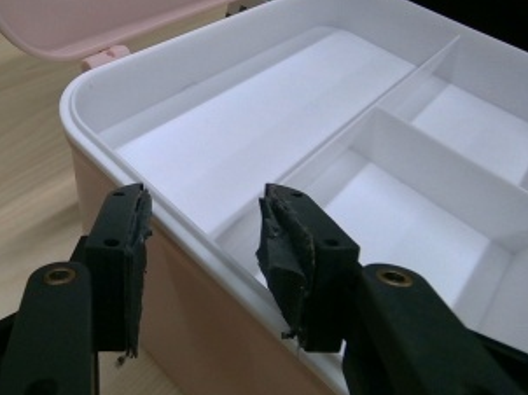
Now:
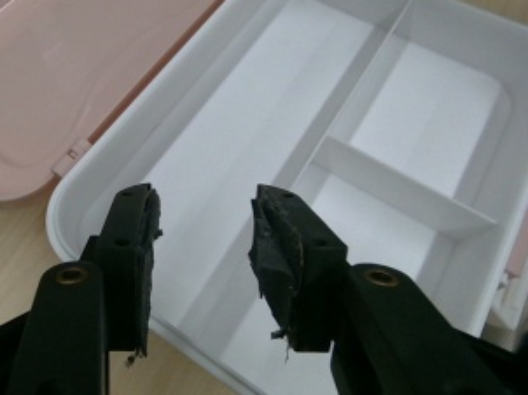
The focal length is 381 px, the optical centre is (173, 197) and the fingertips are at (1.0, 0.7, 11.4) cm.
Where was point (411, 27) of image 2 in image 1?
[454, 69]
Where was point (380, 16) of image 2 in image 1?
[422, 57]
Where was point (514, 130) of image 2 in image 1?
out of view
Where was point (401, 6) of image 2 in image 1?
[445, 43]
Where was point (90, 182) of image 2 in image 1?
[119, 92]
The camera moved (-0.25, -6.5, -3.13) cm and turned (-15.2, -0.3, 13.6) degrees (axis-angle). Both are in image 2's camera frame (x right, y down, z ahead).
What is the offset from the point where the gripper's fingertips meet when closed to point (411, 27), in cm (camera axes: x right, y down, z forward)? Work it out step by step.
Match in image 1: (454, 69)
Lens distortion: small
With the camera's turn undone = (454, 69) rotated by (15.2, 0.3, -13.6) degrees = (447, -137)
Shift in y = -137 − 27 = -164 px
Pixels from centre = -137 − 197 = -334 px
Depth = (focal length × move down − pixels from centre × move ahead) ÷ shift = (381 × (-6.5) − (-334) × (-3.13)) ÷ (-164) = (-2476.5 − 1045.42) ÷ (-164) = -3521.92 ÷ (-164) = 21.5 cm
Right of the camera ≈ 13.6 cm
Down from the camera ≈ -9.8 cm
Offset = (right, down, depth) − fingertips = (13.6, -9.8, 21.5) − (1.0, 0.7, 11.4) = (12.6, -10.5, 10.1) cm
Is that point where the fingertips would close? no
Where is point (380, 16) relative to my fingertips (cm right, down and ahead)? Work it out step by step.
Match in image 1: (422, 57)
Lens distortion: small
With the camera's turn undone = (422, 57) rotated by (15.2, 0.3, -13.6) degrees = (409, -143)
Shift in y = -143 − 16 = -159 px
Pixels from centre = -143 − 197 = -340 px
Depth = (focal length × move down − pixels from centre × move ahead) ÷ shift = (381 × (-6.5) − (-340) × (-3.13)) ÷ (-159) = (-2476.5 − 1064.2) ÷ (-159) = -3540.7 ÷ (-159) = 22.3 cm
Right of the camera ≈ 12.3 cm
Down from the camera ≈ -10.7 cm
Offset = (right, down, depth) − fingertips = (12.3, -10.7, 22.3) − (1.0, 0.7, 11.4) = (11.3, -11.4, 10.9) cm
Is that point where the fingertips would close? no
